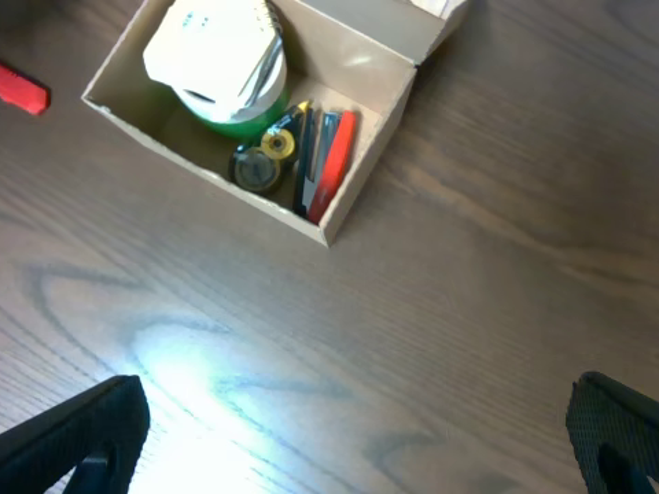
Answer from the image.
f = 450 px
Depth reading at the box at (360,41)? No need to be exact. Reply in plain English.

Around 13 inches.

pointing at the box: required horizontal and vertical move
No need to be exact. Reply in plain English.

Go 0 inches to the right and 3 inches up.

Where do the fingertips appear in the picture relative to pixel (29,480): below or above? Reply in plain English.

The fingertips appear above pixel (29,480) in the picture.

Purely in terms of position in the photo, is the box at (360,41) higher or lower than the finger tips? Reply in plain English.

The box at (360,41) is higher in the photo.

